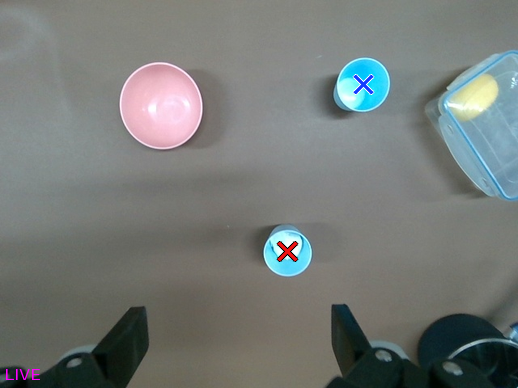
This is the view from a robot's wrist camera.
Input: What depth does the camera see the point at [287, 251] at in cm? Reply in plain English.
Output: The point at [287, 251] appears at a camera distance of 55.6 cm.
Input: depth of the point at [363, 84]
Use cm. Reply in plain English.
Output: The point at [363, 84] lies at roughly 52.4 cm from the camera.
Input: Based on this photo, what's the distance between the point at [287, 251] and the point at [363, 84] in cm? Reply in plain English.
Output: Straight-line distance, the point at [287, 251] to the point at [363, 84]: 31.4 cm.
